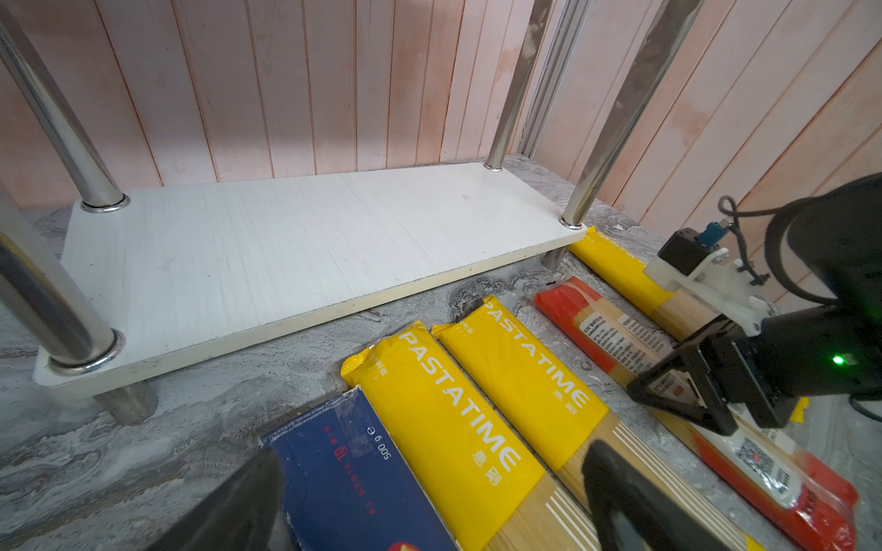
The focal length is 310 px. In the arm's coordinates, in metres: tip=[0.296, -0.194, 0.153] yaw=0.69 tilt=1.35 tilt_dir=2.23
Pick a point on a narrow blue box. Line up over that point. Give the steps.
Narrow blue box: at (353, 502)
Where the gripper would land: (404, 537)
Offset right in the picture ≈ -0.027 m
Offset up in the picture ≈ 0.019 m
Picture right, in the arm's axes = (cos(yaw), sin(yaw)) = (cos(0.69), sin(0.69)) = (0.771, 0.637)
Picture up, in the arm's axes = (-sin(yaw), cos(yaw)) = (-0.637, 0.771)
Move = offset right * picture right + offset up * picture up = -0.027 * (0.771, 0.637) + 0.019 * (-0.637, 0.771) = (-0.033, -0.003) m
Goal = tip + move = (0.296, -0.194) + (-0.033, -0.003) = (0.263, -0.197) m
Length of the move = sqrt((-0.033)^2 + (-0.003)^2) = 0.033 m
Already lined up (within 0.02 m)? 0.033 >= 0.02, so no
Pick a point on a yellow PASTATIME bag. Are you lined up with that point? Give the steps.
Yellow PASTATIME bag: at (473, 463)
Where the gripper would land: (404, 537)
Offset right in the picture ≈ 0.047 m
Offset up in the picture ≈ 0.046 m
Picture right, in the arm's axes = (cos(yaw), sin(yaw)) = (cos(0.69), sin(0.69)) = (0.771, 0.637)
Picture up, in the arm's axes = (-sin(yaw), cos(yaw)) = (-0.637, 0.771)
Move = offset right * picture right + offset up * picture up = 0.047 * (0.771, 0.637) + 0.046 * (-0.637, 0.771) = (0.007, 0.065) m
Goal = tip + move = (0.296, -0.194) + (0.007, 0.065) = (0.303, -0.129) m
Length of the move = sqrt(0.007^2 + 0.065^2) = 0.065 m
Lined up (within 0.02 m)? 0.065 >= 0.02, so no
